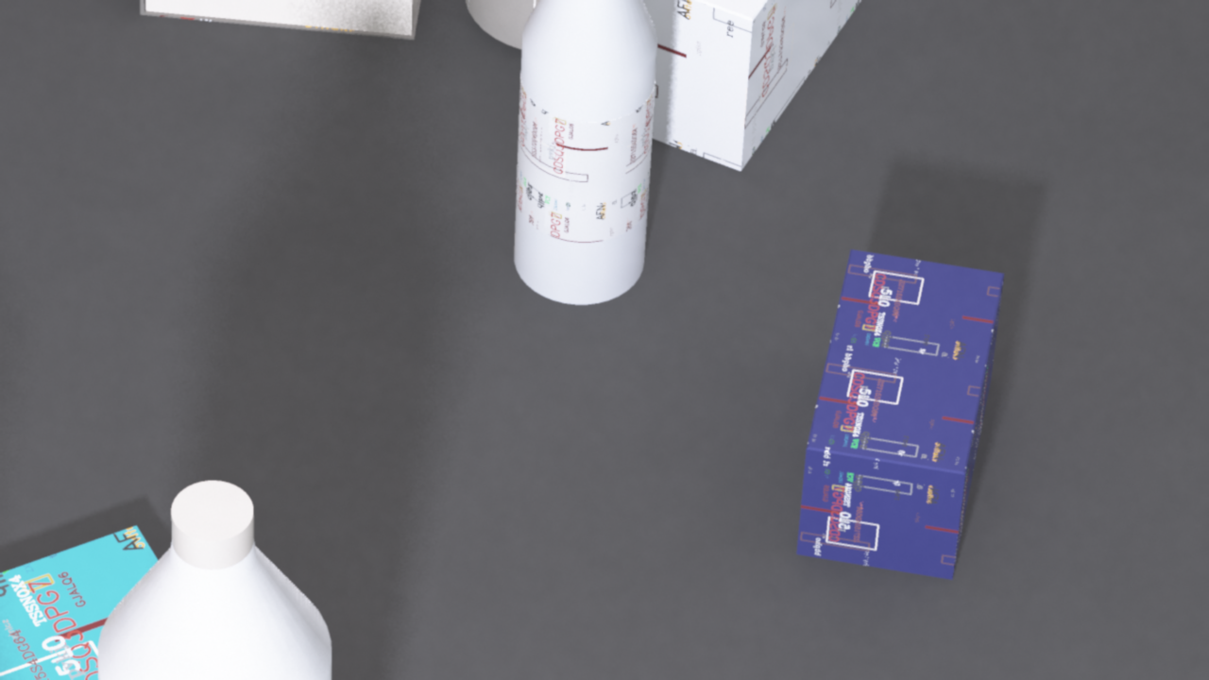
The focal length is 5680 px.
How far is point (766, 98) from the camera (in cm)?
265.7
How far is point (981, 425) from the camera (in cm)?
254.8
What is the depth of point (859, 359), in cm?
248.2
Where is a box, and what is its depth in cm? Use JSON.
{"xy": [899, 415], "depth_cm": 245.9}
